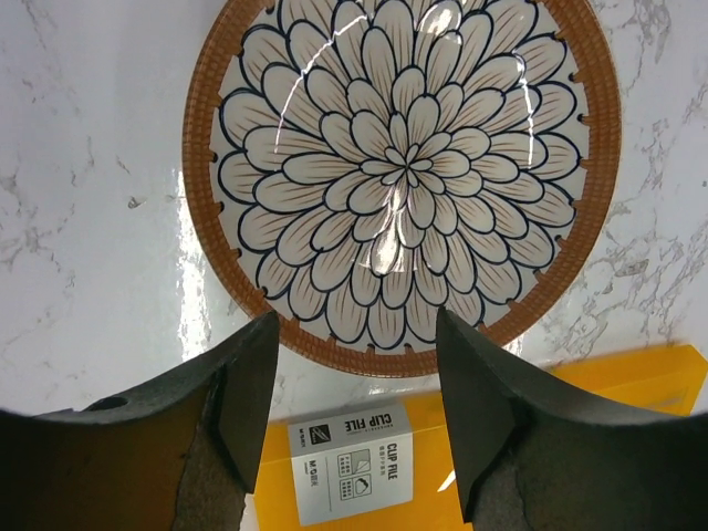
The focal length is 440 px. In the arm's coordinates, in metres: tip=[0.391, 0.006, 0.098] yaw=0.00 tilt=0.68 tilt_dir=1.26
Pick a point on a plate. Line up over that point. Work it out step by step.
Plate: pixel (399, 159)
Spot straight below the gripper: (322, 270)
Gap right in the picture ≈ 0.041 m
Gap up in the picture ≈ 0.054 m
Picture right, in the arm's axes = (cos(yaw), sin(yaw)) = (cos(0.00), sin(0.00)) = (1.000, 0.000)
Picture up, in the arm's axes = (-sin(yaw), cos(yaw)) = (0.000, 1.000)
Move = gap right * picture right + gap up * picture up = 0.041 * (1.000, 0.000) + 0.054 * (0.000, 1.000) = (0.041, 0.054) m
Goal = tip + move = (0.391, 0.006) + (0.041, 0.054) = (0.432, 0.060) m
Length of the move = sqrt(0.041^2 + 0.054^2) = 0.068 m
Already lined up (within 0.02 m)? 0.068 >= 0.02, so no
